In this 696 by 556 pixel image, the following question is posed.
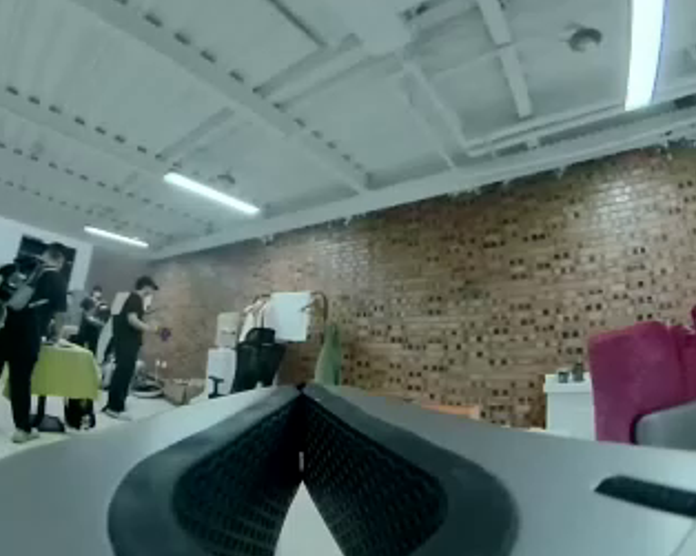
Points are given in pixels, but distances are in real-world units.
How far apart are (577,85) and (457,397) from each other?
2.668 metres

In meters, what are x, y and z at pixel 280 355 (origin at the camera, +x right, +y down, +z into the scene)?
(-0.621, 0.744, 3.132)

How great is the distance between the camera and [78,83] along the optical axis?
196.5cm

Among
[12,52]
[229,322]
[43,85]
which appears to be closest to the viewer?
[12,52]

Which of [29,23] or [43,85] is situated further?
[43,85]

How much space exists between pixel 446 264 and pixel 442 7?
2082 mm

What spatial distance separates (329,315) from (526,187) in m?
2.166

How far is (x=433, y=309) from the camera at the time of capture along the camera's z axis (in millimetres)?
3059

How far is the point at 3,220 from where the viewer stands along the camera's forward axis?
406.0cm

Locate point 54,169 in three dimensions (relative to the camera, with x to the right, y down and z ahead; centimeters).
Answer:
(-400.3, -136.8, 335.8)

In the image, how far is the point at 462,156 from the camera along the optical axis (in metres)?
3.082

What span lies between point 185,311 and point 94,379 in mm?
2994

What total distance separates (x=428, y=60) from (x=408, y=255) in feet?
5.842

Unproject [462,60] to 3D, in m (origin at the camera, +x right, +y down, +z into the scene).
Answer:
(0.862, -1.493, 2.046)

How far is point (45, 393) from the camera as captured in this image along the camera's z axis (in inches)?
81.93

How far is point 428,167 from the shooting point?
3.542m

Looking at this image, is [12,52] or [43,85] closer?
[12,52]

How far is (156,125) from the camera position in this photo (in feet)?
8.791

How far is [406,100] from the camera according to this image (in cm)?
203.9

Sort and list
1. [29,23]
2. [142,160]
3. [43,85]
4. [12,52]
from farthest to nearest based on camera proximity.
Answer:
1. [142,160]
2. [43,85]
3. [12,52]
4. [29,23]

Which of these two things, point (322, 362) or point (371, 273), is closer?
point (322, 362)

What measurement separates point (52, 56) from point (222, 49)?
1.465 m

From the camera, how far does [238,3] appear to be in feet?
4.987
